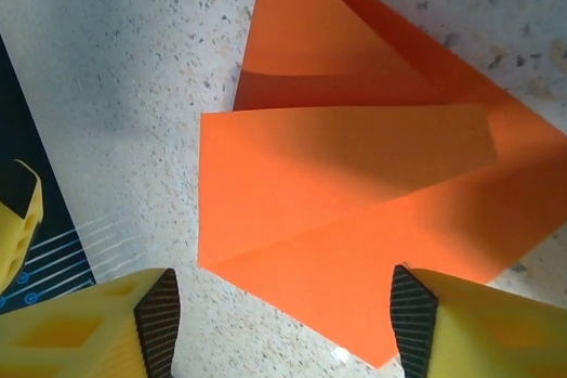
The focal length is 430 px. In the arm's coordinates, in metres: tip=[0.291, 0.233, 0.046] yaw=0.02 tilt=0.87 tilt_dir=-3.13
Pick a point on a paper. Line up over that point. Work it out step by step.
Paper: at (364, 193)
Where the gripper would land: (387, 221)
Gap right in the picture ≈ -0.004 m
Gap up in the picture ≈ 0.011 m
Picture right, in the arm's axes = (cos(yaw), sin(yaw)) = (cos(0.02), sin(0.02)) = (1.000, 0.020)
Picture up, in the arm's axes = (-sin(yaw), cos(yaw)) = (-0.020, 1.000)
Move = gap right × picture right + gap up × picture up = -0.004 × (1.000, 0.020) + 0.011 × (-0.020, 1.000) = (-0.004, 0.011) m
Target = tip + move = (0.291, 0.233) + (-0.004, 0.011) = (0.287, 0.244) m
Length of the move = √((-0.004)² + 0.011²) = 0.012 m
Lined up to begin with (within 0.02 m)? 0.012 < 0.02, so yes
